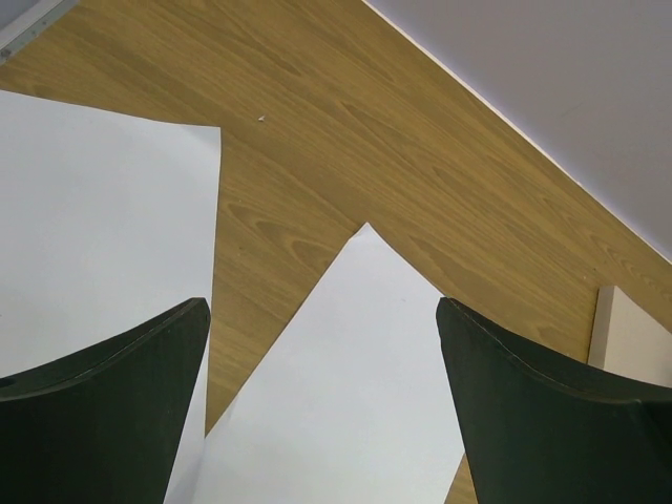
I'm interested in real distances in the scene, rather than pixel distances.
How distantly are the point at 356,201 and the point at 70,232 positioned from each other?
0.241m

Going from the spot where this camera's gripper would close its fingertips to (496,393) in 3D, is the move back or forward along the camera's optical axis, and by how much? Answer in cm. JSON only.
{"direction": "back", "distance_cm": 5.2}

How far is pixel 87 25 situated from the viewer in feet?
1.107

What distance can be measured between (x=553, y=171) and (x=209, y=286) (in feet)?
1.562

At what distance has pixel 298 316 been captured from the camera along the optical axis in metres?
0.350

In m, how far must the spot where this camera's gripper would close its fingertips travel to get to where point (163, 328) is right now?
0.055

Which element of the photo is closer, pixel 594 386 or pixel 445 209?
pixel 594 386

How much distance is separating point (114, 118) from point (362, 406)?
0.314m

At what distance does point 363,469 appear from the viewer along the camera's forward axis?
0.340 m

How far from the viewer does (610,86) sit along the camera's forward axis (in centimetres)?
45.6

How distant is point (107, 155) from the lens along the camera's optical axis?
316mm

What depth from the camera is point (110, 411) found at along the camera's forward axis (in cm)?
8.7

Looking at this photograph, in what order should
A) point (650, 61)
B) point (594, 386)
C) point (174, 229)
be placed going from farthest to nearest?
point (650, 61) > point (174, 229) > point (594, 386)

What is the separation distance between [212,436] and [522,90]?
1.665ft

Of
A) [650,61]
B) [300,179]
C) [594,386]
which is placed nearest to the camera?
[594,386]

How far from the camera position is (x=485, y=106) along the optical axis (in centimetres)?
52.6

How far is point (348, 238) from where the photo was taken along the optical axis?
390 mm

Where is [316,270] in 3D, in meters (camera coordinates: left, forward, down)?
(0.020, 0.368, 0.012)

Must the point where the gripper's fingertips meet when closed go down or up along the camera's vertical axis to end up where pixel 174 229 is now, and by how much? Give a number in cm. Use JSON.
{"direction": "up", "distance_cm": 4.1}

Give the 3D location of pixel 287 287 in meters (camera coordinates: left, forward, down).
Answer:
(0.044, 0.353, 0.026)

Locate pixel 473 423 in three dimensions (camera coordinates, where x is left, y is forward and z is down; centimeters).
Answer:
(-3.7, 11.4, 4.6)

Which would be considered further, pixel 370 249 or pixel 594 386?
pixel 370 249

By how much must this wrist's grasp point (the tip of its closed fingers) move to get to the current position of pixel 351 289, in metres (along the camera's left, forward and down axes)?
(-0.018, 0.229, 0.011)

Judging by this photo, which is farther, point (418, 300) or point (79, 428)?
point (418, 300)

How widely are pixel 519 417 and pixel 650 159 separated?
57.2cm

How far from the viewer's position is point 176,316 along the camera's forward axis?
0.124 m

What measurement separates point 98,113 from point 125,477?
0.315m
